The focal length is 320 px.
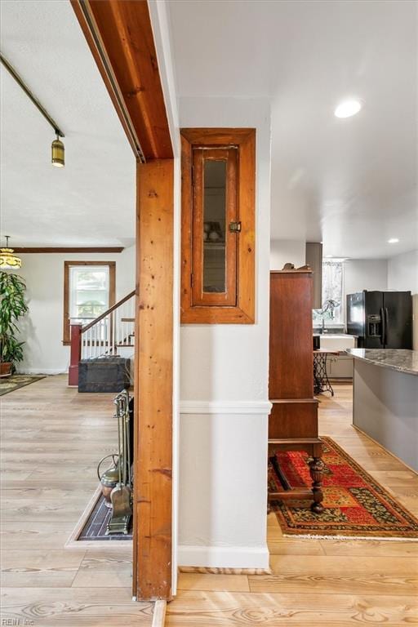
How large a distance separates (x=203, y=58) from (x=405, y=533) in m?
2.87

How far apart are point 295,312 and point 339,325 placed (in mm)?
5329

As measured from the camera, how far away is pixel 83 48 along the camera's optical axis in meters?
1.64

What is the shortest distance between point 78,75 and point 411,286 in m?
6.19

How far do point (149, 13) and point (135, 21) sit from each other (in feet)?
0.12

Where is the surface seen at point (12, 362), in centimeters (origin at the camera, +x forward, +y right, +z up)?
(663, -403, -100)

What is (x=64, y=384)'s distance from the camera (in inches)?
231

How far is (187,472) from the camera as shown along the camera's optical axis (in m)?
1.71

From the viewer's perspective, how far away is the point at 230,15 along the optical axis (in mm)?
1266

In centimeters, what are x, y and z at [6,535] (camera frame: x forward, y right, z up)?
(195, -122, -134)

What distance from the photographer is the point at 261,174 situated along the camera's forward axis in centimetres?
172

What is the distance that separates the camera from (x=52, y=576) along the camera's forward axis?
165 centimetres

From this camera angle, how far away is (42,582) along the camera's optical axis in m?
1.62

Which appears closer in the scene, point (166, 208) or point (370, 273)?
point (166, 208)

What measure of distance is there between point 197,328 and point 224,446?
2.09ft

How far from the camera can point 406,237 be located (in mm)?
4938

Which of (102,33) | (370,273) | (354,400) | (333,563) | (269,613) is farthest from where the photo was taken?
(370,273)

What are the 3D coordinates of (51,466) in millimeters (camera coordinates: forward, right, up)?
(2768, -1346, -1311)

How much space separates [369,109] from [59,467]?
3.46 m

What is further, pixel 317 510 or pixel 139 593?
pixel 317 510

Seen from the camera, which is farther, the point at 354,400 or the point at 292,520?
the point at 354,400

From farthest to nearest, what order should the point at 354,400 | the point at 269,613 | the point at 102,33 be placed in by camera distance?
the point at 354,400
the point at 269,613
the point at 102,33

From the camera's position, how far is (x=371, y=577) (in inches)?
65.5
